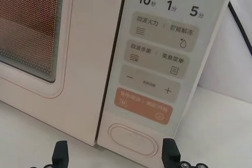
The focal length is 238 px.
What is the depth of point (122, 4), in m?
0.215
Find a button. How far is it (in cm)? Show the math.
Position in the image: (134, 140)
Edge pixels: (108, 129), (156, 151)
Apparent size = sqrt((156 - 108)^2 + (151 - 129)^2) = 53 px
Actual size: about 5.7 cm
Distance = focal length * actual size / apparent size = 238 * 5.7 / 53 = 25.6 cm
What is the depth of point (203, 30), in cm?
19.4
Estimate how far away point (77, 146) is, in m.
0.297
